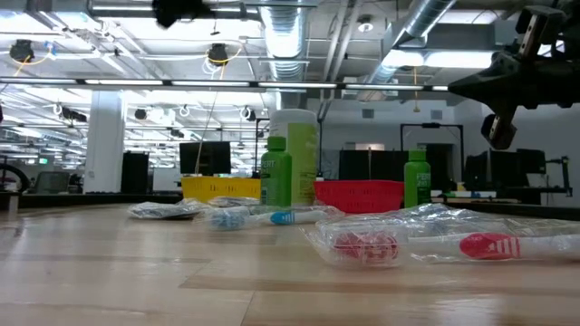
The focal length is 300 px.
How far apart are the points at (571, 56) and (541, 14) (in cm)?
13.4
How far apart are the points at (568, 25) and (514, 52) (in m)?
0.064
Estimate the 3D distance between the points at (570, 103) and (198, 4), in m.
0.498
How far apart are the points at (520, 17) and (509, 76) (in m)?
0.077
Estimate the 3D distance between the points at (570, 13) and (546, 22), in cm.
12.3
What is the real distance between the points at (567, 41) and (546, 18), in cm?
12.0
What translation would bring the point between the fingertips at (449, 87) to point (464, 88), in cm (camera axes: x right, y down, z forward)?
1.3, 0.4, -1.1
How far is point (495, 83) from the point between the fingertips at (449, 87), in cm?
5.2
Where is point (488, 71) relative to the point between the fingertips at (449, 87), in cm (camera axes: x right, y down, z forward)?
4.7, -1.9, -1.1
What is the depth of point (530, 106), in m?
0.386
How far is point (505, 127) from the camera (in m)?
0.433
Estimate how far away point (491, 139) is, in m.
0.448
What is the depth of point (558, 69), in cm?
36.8
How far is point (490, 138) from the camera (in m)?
0.450
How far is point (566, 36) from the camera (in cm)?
40.1
